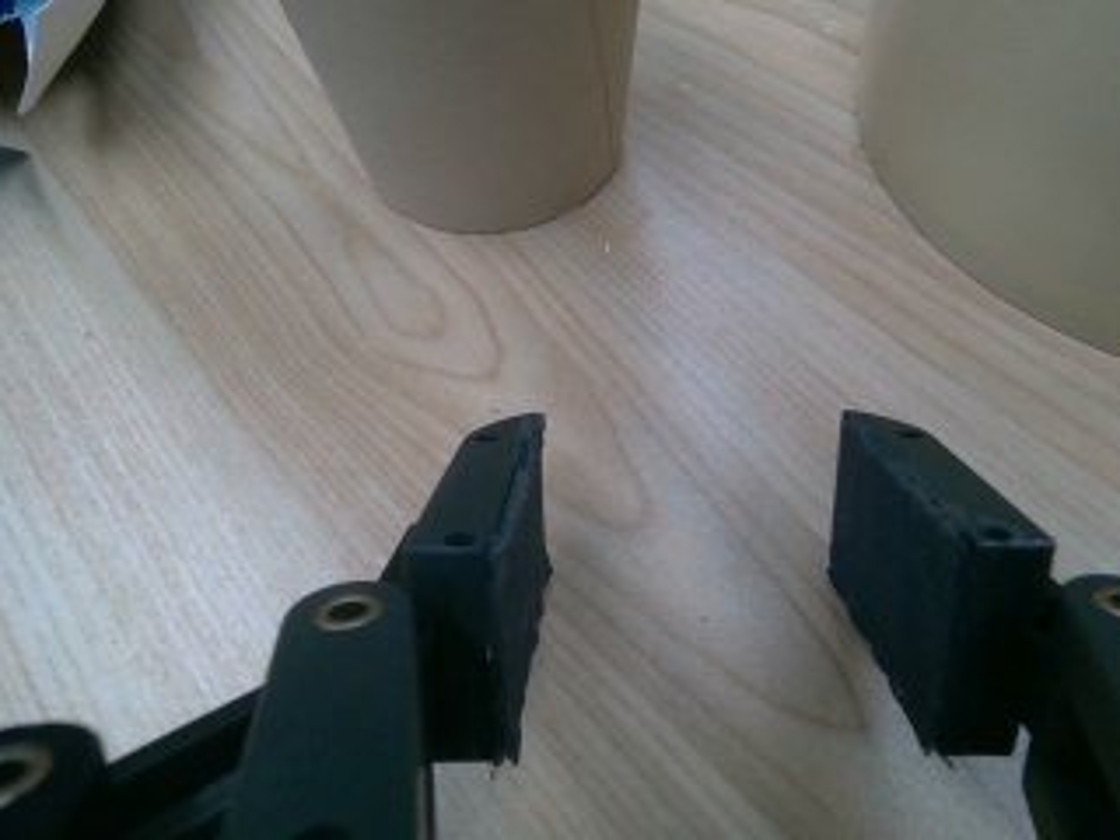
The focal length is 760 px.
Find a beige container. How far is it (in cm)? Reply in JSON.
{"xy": [474, 85], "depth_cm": 11.6}
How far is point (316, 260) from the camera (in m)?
0.14
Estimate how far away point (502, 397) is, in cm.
12.5
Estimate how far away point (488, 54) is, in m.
0.11
